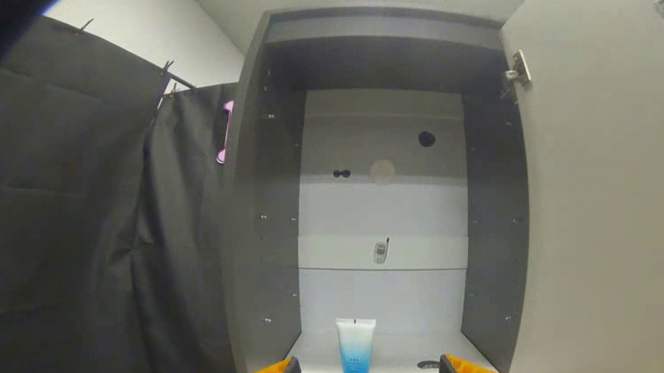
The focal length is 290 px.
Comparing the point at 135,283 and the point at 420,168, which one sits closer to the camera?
the point at 420,168

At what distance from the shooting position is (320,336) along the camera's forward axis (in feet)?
1.690

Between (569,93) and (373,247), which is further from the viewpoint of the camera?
(373,247)

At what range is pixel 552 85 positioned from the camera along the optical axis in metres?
0.230

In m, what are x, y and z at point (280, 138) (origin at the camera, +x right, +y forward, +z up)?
(-0.086, 0.475, 0.093)

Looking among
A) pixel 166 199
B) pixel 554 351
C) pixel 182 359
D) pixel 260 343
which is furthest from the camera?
pixel 166 199

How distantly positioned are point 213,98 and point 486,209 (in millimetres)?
1128

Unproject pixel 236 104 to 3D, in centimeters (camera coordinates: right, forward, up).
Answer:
(-11.7, 33.3, 11.8)

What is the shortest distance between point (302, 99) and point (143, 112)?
0.789 meters

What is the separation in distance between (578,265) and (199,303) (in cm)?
93.3

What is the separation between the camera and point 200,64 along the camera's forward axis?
61.52 inches

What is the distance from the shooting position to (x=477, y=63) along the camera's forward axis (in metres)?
0.398

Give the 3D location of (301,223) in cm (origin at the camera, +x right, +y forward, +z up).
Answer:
(-6.3, 58.8, -8.5)

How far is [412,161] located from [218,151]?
72.5 cm

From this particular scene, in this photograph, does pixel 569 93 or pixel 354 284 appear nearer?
pixel 569 93

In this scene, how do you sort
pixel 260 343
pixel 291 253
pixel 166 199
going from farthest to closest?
pixel 166 199 > pixel 291 253 > pixel 260 343

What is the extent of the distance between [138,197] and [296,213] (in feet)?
2.201

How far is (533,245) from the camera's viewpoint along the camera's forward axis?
27.1cm

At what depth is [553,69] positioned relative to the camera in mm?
222

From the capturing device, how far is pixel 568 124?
8.33 inches

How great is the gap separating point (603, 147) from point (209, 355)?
1.049m

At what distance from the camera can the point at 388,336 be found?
1.638 ft

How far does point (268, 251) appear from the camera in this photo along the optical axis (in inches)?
16.09
